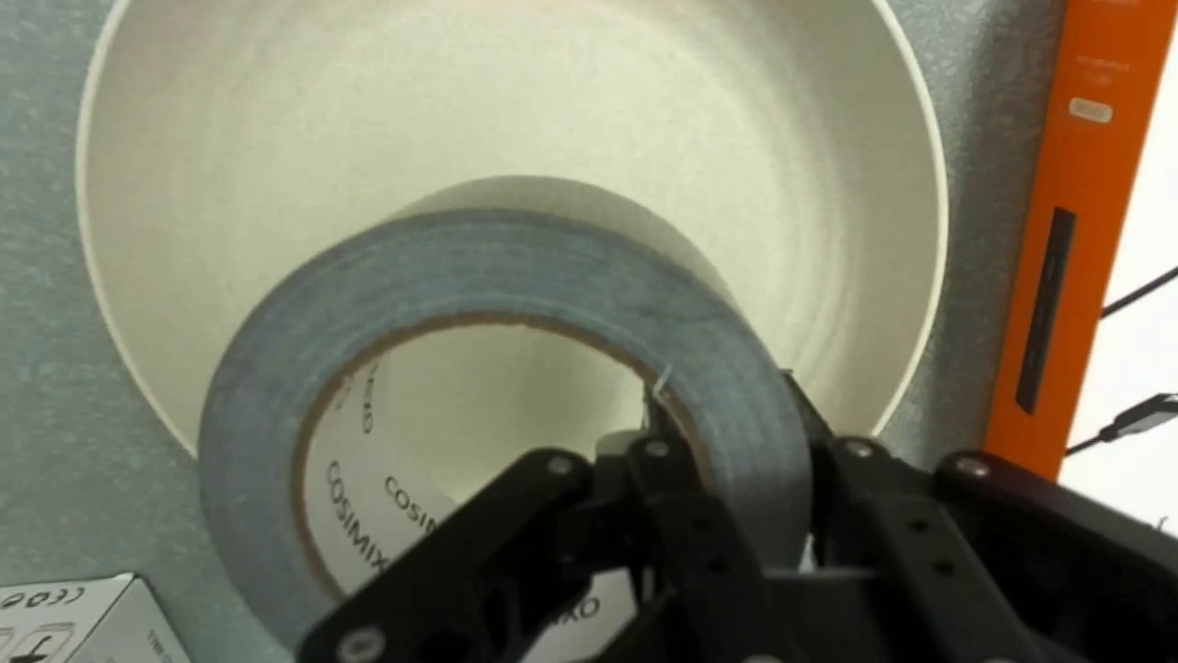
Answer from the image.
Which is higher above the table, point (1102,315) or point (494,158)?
point (1102,315)
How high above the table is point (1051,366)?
3.4 cm
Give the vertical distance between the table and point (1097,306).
4.4 cm
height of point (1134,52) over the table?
3.5 cm
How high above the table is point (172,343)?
2.3 cm
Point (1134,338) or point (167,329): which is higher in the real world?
point (1134,338)
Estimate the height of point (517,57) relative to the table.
0.0 cm
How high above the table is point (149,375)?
3.0 cm
